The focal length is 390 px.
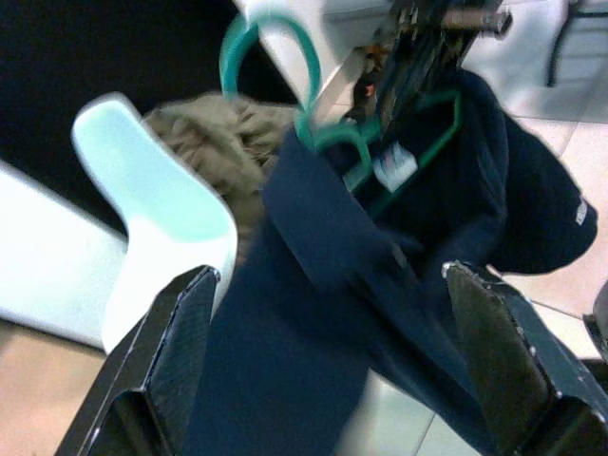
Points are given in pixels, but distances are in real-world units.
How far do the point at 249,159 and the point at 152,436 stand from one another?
98.0 centimetres

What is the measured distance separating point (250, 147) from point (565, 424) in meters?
1.036

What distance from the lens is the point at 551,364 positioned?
0.231ft

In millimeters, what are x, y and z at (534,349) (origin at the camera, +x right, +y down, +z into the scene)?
(44, 23, 73)

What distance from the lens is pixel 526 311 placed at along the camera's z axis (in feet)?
0.263

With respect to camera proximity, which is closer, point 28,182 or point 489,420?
point 489,420

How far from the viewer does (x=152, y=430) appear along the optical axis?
0.070 m

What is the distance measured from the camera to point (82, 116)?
858mm

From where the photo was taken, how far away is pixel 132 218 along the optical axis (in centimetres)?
99.1

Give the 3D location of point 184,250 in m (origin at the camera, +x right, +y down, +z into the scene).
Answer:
(-0.306, 0.059, 0.970)

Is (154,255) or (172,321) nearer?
(172,321)

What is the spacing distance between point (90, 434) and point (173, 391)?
0.017m

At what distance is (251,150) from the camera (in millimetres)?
1049

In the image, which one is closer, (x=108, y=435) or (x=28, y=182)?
(x=108, y=435)

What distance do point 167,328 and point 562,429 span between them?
0.075 metres

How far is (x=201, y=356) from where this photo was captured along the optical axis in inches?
3.73

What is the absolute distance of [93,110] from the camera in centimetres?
84.3

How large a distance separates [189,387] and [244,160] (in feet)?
3.146

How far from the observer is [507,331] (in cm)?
7.9

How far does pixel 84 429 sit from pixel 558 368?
83 mm

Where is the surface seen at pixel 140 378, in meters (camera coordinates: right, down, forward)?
(-0.030, 0.027, 0.069)
